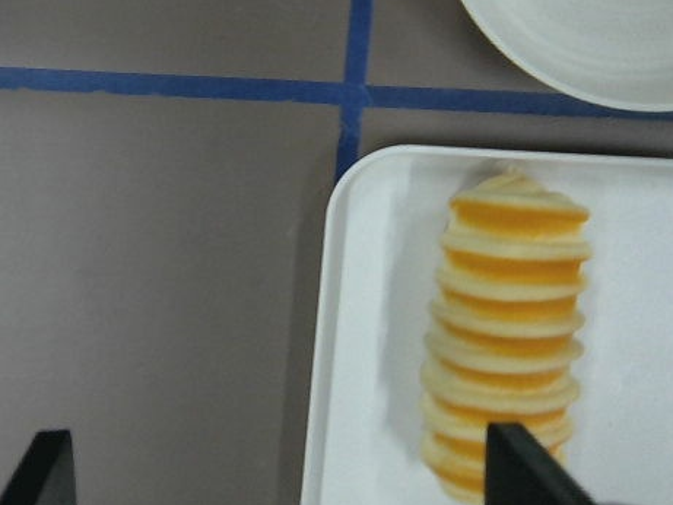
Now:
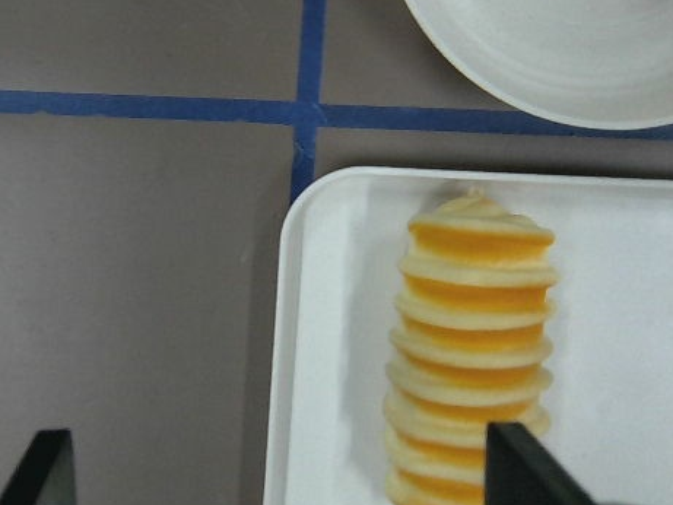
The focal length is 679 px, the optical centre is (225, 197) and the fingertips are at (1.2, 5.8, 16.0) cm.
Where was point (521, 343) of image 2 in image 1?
[555, 315]
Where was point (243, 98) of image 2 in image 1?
[292, 79]
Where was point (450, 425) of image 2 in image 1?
[486, 391]
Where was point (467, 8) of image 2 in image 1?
out of view
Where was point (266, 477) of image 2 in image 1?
[307, 442]
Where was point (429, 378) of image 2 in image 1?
[467, 347]
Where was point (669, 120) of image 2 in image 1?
out of view
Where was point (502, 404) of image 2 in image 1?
[536, 371]
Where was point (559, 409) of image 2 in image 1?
[588, 378]
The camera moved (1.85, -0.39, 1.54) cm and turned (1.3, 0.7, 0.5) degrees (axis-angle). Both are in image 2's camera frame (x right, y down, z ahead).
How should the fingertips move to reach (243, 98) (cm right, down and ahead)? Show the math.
Match in image 1: (292, 79)
Lens distortion: small
Without the rotation = (292, 79) rotated by (-1.3, -0.7, -0.5) degrees = (282, 94)
Disparity in x = 282 − 243 = 39 px
Pixels from centre = 282 − 225 = 57 px
Depth = (focal length × move right − pixels from centre × move ahead) ÷ disparity = (679 × 1.85 − 57 × 1.54) ÷ 39 = (1256.15 − 87.78) ÷ 39 = 1168.37 ÷ 39 = 30.0 cm
Right of the camera = (x − centre x) × depth ÷ focal length = (243 − 225) × 30.0 ÷ 679 = 0.8 cm
Down from the camera = (y − centre y) × depth ÷ focal length = (98 − 197) × 30.0 ÷ 679 = -4.4 cm
Offset = (right, down, depth) − fingertips = (0.8, -4.4, 30.0) − (1.2, 5.8, 16.0) = (-0.4, -10.2, 14.0) cm
Would the fingertips close on that exact spot? no
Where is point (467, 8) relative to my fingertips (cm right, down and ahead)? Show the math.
Match in image 1: out of view, so can't triangulate
Depth ≈ 27.6 cm
Right of the camera = (x − centre x) × depth ÷ focal length = (467 − 225) × 27.6 ÷ 679 = 9.8 cm
Down from the camera = (y − centre y) × depth ÷ focal length = (8 − 197) × 27.6 ÷ 679 = -7.7 cm
Offset = (right, down, depth) − fingertips = (9.8, -7.7, 27.6) − (1.2, 5.8, 16.0) = (8.6, -13.5, 11.6) cm
Would the fingertips close on that exact spot? no
